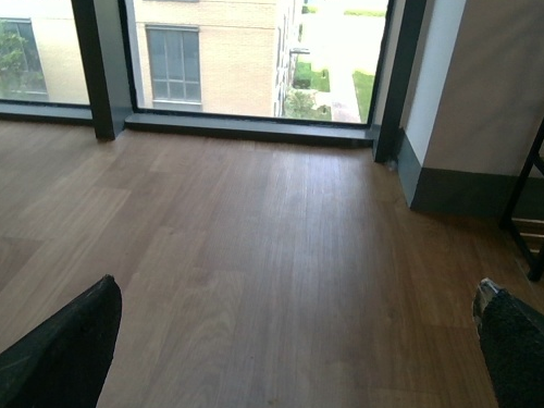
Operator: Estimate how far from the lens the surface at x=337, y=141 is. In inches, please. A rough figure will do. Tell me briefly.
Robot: The camera sees the surface at x=337, y=141 at a depth of 56 in.
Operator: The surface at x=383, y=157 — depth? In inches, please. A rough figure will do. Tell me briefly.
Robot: The surface at x=383, y=157 is at a depth of 53 in.
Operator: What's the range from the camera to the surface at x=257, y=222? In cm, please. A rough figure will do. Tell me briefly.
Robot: The depth of the surface at x=257, y=222 is 99 cm.
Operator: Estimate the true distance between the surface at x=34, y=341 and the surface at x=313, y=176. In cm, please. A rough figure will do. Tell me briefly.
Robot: The surface at x=313, y=176 lies at a distance from the surface at x=34, y=341 of about 114 cm.
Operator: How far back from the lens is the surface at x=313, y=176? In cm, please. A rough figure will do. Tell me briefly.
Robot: Relative to the camera, the surface at x=313, y=176 sits at a depth of 119 cm.
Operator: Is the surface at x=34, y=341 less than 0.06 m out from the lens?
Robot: No
